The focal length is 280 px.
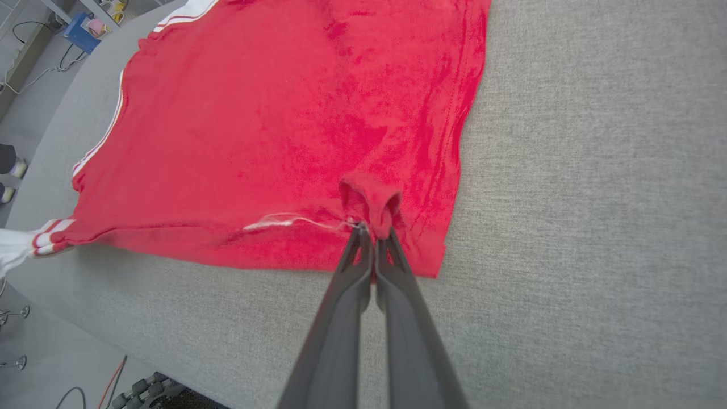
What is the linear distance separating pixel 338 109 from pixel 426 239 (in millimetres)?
110

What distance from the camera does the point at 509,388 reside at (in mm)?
132

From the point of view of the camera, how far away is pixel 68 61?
1.663m

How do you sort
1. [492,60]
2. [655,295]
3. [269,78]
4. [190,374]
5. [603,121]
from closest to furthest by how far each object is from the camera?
[655,295] → [603,121] → [492,60] → [190,374] → [269,78]

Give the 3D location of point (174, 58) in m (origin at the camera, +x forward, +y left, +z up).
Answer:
(0.312, 0.215, 0.167)

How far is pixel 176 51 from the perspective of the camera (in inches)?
12.41

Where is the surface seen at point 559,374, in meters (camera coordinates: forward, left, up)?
(0.125, -0.091, -0.078)

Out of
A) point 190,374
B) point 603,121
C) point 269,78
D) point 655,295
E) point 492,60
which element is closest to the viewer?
point 655,295

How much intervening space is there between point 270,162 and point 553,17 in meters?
0.210

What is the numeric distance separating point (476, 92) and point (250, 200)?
6.75 inches

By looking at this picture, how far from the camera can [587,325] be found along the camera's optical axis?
0.125 m

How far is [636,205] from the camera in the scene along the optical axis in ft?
0.419

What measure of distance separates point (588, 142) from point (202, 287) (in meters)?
0.269

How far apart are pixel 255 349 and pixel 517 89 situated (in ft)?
0.759

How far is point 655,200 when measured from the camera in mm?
126

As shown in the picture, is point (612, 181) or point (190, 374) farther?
point (190, 374)

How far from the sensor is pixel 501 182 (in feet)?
0.499

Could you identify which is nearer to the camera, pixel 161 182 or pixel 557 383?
pixel 557 383

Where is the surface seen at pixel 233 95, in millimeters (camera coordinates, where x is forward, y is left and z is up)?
(250, 116, 98)

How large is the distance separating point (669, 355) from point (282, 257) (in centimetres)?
20.5

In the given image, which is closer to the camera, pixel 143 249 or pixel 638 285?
pixel 638 285

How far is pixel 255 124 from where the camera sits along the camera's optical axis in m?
0.228

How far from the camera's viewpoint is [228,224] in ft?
0.677
